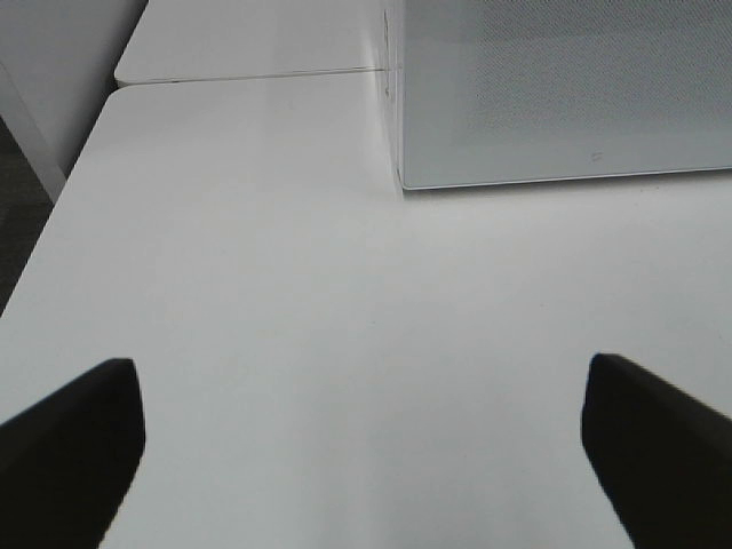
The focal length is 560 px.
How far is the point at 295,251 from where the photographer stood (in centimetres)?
47.8

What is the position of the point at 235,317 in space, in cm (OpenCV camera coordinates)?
(-10.0, 5.2, 43.7)

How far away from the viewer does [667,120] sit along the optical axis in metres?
0.46

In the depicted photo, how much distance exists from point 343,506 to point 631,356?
216 mm

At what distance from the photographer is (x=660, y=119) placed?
0.46 meters

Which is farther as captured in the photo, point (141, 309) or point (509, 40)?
point (141, 309)

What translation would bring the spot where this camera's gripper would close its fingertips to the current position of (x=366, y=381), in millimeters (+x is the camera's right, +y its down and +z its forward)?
(2, 60, 271)

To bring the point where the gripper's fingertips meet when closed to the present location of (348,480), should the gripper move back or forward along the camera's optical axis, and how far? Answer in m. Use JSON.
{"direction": "forward", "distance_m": 0.227}

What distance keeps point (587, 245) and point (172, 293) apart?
33.7 cm

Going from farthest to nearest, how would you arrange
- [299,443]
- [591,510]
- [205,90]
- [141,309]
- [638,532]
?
1. [205,90]
2. [141,309]
3. [299,443]
4. [591,510]
5. [638,532]

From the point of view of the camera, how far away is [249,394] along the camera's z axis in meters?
0.39

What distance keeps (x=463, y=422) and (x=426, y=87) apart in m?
0.24

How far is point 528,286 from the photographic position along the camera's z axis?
1.423 feet

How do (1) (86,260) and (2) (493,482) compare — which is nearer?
(2) (493,482)

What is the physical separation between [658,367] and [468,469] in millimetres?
148

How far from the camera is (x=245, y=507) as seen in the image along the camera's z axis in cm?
34.2

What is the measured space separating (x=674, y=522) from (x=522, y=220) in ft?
1.32

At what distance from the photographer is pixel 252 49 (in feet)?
2.33

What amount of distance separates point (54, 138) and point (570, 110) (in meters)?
0.50

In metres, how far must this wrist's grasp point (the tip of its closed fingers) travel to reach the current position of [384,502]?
0.25

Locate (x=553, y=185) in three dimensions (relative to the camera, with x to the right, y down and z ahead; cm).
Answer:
(16.9, -5.7, 50.5)

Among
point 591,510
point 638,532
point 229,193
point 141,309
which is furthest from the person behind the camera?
point 229,193

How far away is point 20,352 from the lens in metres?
0.43

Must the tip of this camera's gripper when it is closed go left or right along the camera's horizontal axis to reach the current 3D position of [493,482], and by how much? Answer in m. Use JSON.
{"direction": "right", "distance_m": 0.078}

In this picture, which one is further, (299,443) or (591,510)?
(299,443)

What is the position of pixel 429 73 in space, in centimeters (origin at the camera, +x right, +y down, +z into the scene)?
(4.7, -12.7, 40.9)

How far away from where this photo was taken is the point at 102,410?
0.336 feet
